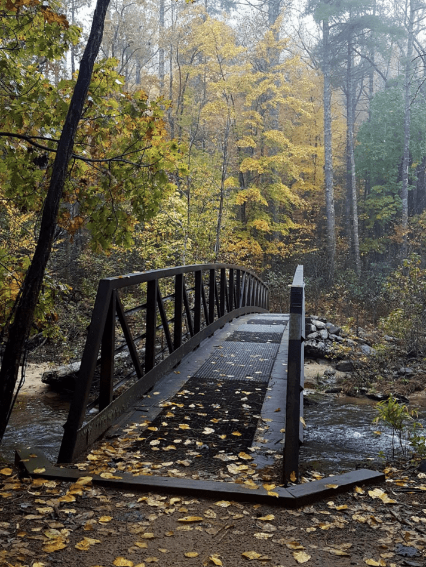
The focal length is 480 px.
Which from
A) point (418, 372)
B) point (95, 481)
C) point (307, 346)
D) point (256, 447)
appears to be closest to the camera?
point (95, 481)

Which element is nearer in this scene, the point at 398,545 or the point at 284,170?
the point at 398,545

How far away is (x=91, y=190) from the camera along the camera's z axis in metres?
4.90

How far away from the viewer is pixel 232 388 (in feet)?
17.6

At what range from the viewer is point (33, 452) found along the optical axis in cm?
351

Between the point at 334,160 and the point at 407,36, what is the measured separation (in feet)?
21.5

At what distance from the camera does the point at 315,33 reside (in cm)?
2798

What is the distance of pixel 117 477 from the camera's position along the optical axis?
3.20 meters

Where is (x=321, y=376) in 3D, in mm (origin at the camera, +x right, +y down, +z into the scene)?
(2224, 1922, 9944)

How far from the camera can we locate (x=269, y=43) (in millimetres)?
19279

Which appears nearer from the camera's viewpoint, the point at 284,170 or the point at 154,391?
the point at 154,391

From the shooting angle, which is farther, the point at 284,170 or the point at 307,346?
the point at 284,170

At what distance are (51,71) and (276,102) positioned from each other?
9456 mm

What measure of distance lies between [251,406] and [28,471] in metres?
2.23

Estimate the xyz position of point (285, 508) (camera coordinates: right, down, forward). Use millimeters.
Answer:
(442, 1367, 2931)

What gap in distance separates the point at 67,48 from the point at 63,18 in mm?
289

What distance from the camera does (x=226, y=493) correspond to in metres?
3.03

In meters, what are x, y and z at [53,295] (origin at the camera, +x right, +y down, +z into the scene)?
(-1.62, 0.12, 4.90)

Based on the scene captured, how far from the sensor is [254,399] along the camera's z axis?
500 cm

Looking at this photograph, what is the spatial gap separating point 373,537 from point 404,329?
921 centimetres

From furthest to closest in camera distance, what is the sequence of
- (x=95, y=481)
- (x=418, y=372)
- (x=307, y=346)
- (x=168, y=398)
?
(x=307, y=346)
(x=418, y=372)
(x=168, y=398)
(x=95, y=481)

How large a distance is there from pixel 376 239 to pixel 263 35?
1079cm

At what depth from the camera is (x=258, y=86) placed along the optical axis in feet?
61.8
